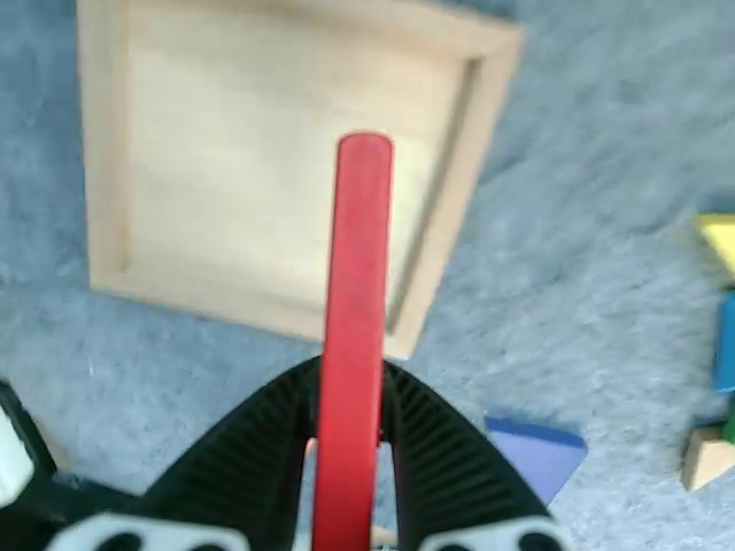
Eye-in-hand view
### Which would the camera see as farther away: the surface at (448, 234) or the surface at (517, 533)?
The surface at (448, 234)

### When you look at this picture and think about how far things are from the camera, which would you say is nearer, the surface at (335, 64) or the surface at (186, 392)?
The surface at (335, 64)

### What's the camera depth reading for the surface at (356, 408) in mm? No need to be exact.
93 mm

